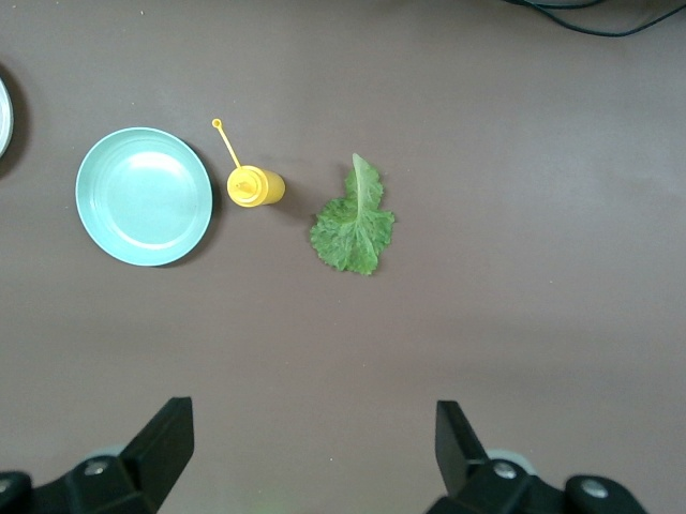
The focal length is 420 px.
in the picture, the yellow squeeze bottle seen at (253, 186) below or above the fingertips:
above
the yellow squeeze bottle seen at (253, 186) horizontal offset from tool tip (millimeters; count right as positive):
-90
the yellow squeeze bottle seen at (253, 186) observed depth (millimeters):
466
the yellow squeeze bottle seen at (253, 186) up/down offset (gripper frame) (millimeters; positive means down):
-105
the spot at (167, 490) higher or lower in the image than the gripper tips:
lower
